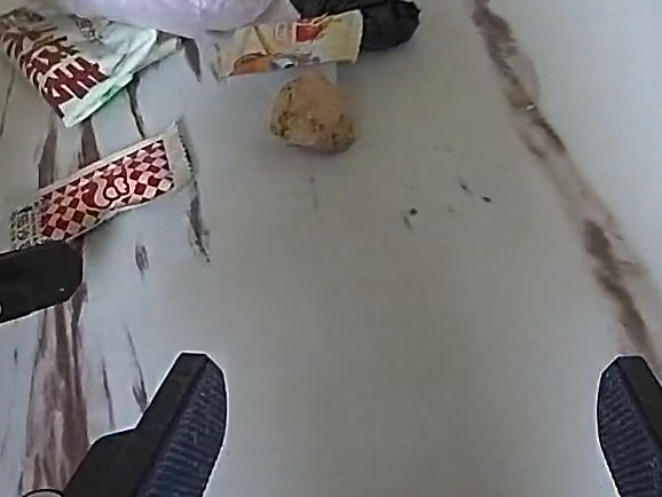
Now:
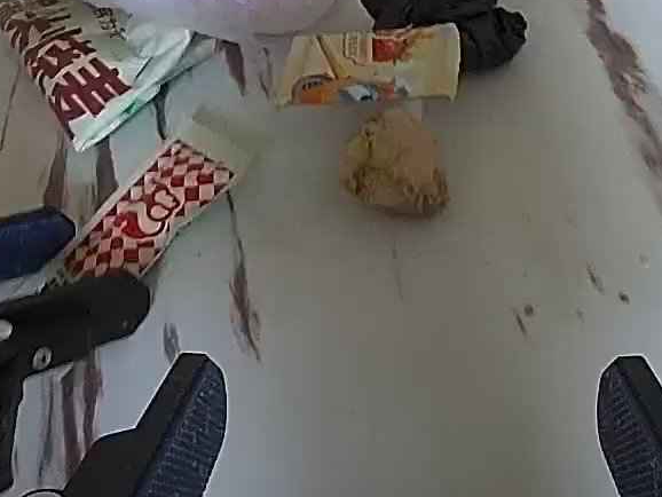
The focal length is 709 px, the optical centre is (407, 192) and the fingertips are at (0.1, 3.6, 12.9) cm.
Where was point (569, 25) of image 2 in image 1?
[458, 11]
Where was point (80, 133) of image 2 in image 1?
[68, 113]
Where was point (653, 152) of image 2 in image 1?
[517, 98]
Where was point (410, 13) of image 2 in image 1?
[325, 5]
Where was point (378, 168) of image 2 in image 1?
[296, 114]
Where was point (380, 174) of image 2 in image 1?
[298, 118]
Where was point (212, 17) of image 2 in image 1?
[173, 17]
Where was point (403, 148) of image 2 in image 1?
[315, 98]
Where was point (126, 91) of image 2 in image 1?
[105, 79]
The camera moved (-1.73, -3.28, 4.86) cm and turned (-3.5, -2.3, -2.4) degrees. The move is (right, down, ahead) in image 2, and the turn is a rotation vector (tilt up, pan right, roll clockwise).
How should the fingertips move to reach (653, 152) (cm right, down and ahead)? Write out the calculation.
Same point in image 1: (517, 98)
Lens distortion: too large to triangulate
Estimated depth: about 17.6 cm
Right of the camera: about 6.4 cm
Down from the camera: about -1.0 cm
Offset = (right, down, depth) - fingertips = (6.4, -1.0, 17.6) - (0.1, 3.6, 12.9) = (6.3, -4.6, 4.7) cm
If I closed now, would that point be between the fingertips? no
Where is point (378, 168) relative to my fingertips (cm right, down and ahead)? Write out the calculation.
Same point in image 1: (296, 114)
Lens distortion: small
With the camera's turn undone = (296, 114) rotated by (3.5, 2.3, 2.4) degrees = (328, 66)
Parallax in y = 66 - 168 = -102 px
Pixels from centre = 66 - 192 = -126 px
Depth = (focal length * move down - pixels from centre * move ahead) / parallax = (709 * (-3.28) - (-126) * 4.86) / (-102) = (-2325.52 - (-612.36)) / (-102) = -1713.16 / (-102) = 16.8 cm
Right of the camera = (x - centre x) * depth / focal length = (378 - 407) * 16.8 / 709 = -0.7 cm
Down from the camera = (y - centre y) * depth / focal length = (168 - 192) * 16.8 / 709 = -0.6 cm
Offset = (right, down, depth) - fingertips = (-0.7, -0.6, 16.8) - (0.1, 3.6, 12.9) = (-0.8, -4.2, 3.9) cm
If I closed now, would that point be between the fingertips? no
